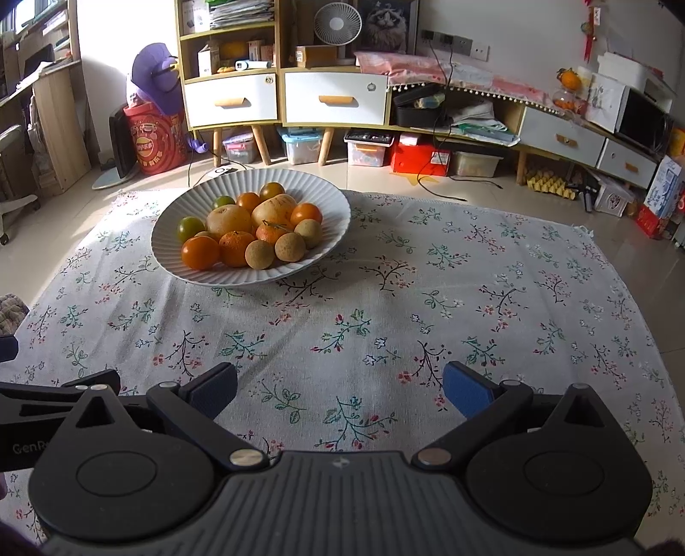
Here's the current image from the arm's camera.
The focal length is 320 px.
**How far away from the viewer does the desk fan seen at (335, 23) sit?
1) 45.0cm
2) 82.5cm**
2) 82.5cm

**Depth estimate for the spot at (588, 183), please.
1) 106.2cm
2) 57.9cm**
1) 106.2cm

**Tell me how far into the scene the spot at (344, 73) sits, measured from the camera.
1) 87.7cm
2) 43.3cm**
1) 87.7cm

